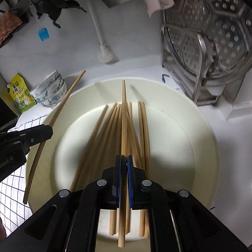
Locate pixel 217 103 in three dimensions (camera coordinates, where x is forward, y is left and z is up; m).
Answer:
(0.231, -0.227, 0.060)

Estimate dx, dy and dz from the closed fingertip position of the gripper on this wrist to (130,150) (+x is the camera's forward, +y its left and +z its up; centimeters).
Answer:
(5.5, -0.9, 0.5)

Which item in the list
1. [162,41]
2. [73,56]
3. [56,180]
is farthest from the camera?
[73,56]

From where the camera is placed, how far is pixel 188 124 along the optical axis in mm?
172

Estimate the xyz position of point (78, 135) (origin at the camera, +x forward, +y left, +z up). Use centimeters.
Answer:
(22.7, 9.5, -1.9)

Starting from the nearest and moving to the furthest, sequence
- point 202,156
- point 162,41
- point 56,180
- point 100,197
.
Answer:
1. point 100,197
2. point 202,156
3. point 56,180
4. point 162,41

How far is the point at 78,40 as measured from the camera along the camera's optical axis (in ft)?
0.94

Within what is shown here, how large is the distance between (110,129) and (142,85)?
0.335 ft

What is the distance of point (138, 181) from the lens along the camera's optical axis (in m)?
0.08

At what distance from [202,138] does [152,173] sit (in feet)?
0.29

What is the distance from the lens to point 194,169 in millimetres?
150

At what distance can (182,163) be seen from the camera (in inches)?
6.28

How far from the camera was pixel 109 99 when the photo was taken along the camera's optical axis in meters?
0.25

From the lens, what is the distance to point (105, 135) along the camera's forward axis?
0.21 metres

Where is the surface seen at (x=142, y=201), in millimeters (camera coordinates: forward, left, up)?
(65, -11, -48)

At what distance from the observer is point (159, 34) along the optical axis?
0.951 feet

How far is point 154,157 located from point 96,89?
0.559ft

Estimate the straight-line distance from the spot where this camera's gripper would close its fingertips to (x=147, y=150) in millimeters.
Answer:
63

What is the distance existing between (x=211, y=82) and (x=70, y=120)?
29.4 cm

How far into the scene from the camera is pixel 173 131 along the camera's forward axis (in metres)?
0.19

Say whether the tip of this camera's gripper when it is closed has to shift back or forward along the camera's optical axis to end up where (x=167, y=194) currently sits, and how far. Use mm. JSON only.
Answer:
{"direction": "back", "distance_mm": 58}

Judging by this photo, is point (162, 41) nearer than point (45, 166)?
No

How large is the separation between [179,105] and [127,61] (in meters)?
0.27

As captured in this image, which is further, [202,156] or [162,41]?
[162,41]

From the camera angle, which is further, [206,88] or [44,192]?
[206,88]

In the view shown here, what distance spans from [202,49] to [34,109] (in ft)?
1.88

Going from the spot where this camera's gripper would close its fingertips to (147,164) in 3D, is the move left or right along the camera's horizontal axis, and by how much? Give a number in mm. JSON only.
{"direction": "right", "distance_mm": 34}
